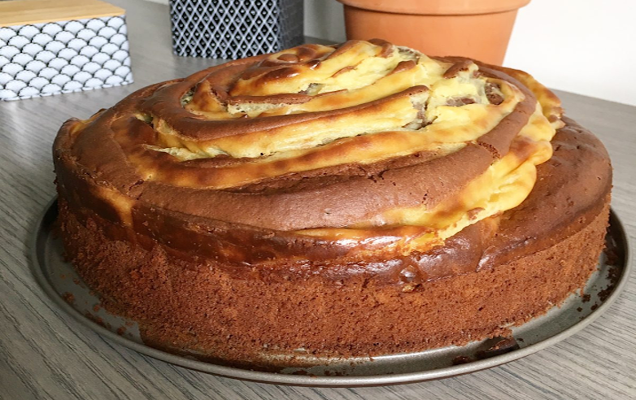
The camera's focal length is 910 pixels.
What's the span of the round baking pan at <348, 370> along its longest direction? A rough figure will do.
Approximately 26 cm
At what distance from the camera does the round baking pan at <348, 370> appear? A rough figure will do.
Approximately 40 cm
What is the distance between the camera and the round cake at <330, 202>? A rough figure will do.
Approximately 40 cm
